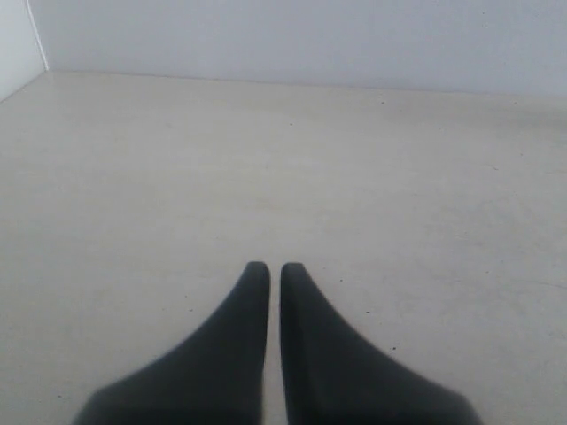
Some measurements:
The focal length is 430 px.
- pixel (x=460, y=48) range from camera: 0.613 metres
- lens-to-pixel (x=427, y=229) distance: 0.396 metres
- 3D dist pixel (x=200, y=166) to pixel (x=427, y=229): 0.246 metres
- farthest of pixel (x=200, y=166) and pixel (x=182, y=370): pixel (x=200, y=166)
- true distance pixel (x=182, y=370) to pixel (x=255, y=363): 0.012 metres
